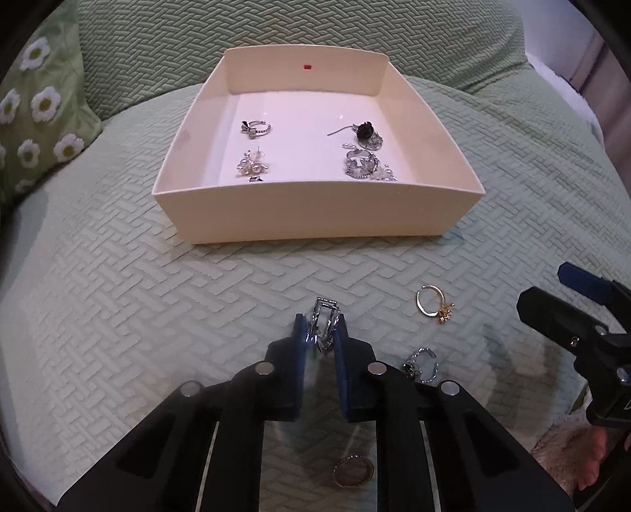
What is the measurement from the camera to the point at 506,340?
0.410ft

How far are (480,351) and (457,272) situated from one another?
5.6 cm

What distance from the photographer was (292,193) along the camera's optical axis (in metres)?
0.101

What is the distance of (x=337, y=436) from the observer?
0.099 m

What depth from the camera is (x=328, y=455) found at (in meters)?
0.094

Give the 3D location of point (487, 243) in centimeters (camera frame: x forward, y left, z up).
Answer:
(15.5, -13.6, 1.4)

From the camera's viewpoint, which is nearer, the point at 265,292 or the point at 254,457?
the point at 254,457

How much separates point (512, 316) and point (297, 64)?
29.7 cm

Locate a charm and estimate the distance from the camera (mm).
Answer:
[432, 305], 131 mm

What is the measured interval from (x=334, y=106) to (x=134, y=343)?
0.841 feet

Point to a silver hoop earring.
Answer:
(324, 315)

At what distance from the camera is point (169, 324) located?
0.113 metres

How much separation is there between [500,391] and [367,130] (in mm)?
221

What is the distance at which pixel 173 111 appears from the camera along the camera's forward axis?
19.5cm

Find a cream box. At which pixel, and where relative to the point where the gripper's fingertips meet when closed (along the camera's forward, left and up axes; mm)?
(316, 213), offset (-15, -1, 58)

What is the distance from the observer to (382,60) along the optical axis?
0.181 m

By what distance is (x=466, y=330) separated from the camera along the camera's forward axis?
0.415 ft

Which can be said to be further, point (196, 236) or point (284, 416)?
point (196, 236)

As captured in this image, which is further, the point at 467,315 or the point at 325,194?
the point at 467,315

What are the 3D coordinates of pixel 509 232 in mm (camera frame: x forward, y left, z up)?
(163, -173, 25)

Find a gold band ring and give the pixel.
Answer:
[353,472]
